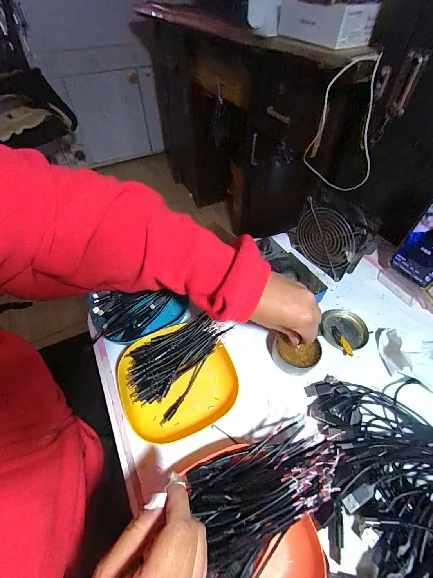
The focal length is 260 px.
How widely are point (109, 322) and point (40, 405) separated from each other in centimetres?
16.7

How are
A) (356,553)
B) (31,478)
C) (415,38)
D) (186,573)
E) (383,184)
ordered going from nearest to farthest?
(186,573) → (31,478) → (356,553) → (415,38) → (383,184)

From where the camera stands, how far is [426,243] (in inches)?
16.33

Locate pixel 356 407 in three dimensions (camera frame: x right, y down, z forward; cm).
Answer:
(17.5, 14.8, 32.8)

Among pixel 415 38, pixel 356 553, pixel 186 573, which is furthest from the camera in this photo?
pixel 415 38

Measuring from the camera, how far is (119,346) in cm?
38.3

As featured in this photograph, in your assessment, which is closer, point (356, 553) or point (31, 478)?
point (31, 478)

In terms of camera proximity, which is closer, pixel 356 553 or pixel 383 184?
pixel 356 553

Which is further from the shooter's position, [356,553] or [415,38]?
[415,38]

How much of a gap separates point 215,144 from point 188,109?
19.7 centimetres

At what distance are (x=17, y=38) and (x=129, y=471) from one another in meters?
1.703

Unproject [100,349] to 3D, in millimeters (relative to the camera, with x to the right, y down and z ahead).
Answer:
(-165, 86, 373)

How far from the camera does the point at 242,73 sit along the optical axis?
0.777m

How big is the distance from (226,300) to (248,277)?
1.32 inches

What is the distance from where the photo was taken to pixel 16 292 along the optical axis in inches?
11.99

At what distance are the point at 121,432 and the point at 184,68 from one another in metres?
1.237

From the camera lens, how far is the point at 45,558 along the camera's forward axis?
20.9cm

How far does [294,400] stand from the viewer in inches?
13.53

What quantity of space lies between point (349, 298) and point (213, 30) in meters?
0.825

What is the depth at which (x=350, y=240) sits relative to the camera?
16.45 inches

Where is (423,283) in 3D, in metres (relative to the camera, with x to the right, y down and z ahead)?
(0.340, -0.009, 0.429)

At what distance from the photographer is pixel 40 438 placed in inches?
8.83

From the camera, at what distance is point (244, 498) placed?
0.254m
